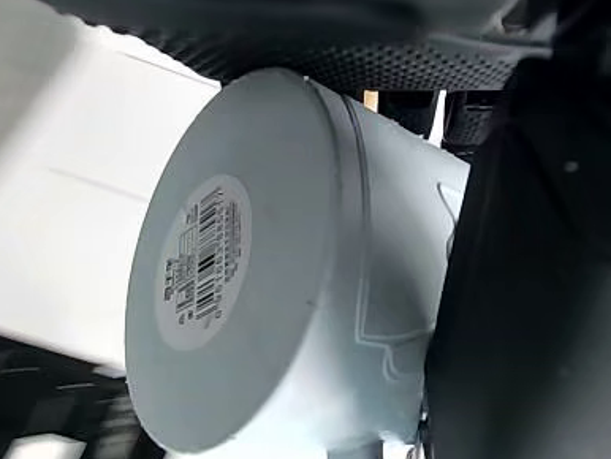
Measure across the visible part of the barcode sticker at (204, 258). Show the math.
True size: about 3.2 cm
Edges: (179, 348), (228, 176)
Size in the image = sqrt((228 - 179)^2 + (348 - 176)^2) = 179 px
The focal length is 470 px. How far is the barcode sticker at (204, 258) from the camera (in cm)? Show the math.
Distance from the camera = focal length * true size / size in the image = 470 * 3.2 / 179 = 8.4 cm
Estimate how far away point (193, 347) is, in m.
0.08
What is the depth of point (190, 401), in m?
0.08
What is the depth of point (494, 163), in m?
0.05
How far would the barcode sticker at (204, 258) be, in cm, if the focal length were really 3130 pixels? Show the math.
Distance from the camera = focal length * true size / size in the image = 3130 * 3.2 / 179 = 56.0 cm
